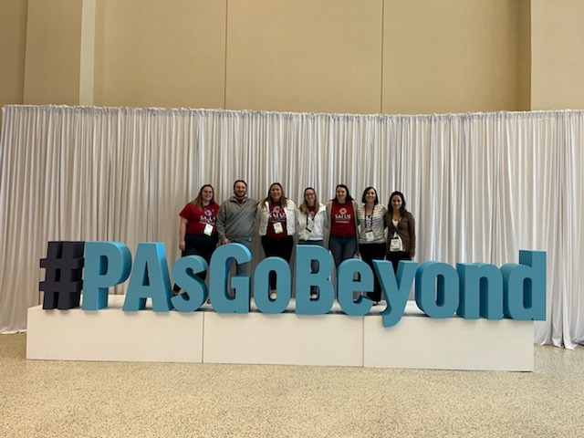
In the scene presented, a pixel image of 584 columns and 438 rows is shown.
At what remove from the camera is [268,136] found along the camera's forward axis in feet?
16.1

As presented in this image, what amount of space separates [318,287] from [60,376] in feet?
6.71

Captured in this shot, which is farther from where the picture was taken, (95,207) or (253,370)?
(95,207)

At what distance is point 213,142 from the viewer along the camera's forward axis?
4.92 metres

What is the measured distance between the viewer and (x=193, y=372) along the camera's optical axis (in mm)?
3174

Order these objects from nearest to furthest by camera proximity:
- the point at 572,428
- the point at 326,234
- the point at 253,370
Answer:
the point at 572,428 → the point at 253,370 → the point at 326,234

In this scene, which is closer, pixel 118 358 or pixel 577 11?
pixel 118 358

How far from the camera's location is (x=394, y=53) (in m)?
5.29

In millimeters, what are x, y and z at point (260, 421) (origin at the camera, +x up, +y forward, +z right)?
(-1134, 2336, -177)

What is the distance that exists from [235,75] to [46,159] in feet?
8.03

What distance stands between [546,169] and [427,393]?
307 centimetres

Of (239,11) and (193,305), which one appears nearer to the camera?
(193,305)

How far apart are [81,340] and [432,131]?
13.8 ft

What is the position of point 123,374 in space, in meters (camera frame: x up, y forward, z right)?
(-1.16, 3.10, -1.25)

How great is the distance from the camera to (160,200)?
4859 mm

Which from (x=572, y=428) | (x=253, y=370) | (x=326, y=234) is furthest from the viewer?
(x=326, y=234)

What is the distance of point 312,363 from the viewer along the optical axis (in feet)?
11.2

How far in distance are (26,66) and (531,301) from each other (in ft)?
19.6

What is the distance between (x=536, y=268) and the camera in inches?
132

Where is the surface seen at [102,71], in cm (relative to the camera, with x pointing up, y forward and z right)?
(190, 538, -245)

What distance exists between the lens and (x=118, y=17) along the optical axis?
538 cm

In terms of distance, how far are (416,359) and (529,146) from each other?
282cm

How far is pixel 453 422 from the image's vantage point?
2.37 meters
